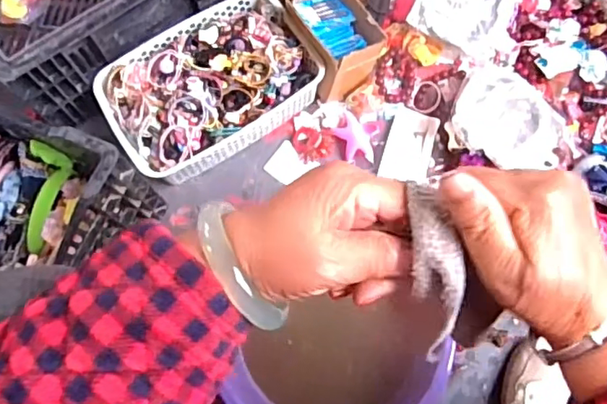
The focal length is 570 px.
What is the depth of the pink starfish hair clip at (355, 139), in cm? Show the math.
Edges: (349, 110), (349, 162)
True size: about 7.8 cm
Size in pixels = 162 - 110 = 52 px
Distance = focal length * true size / size in pixels = 570 * 7.8 / 52 = 85.5 cm
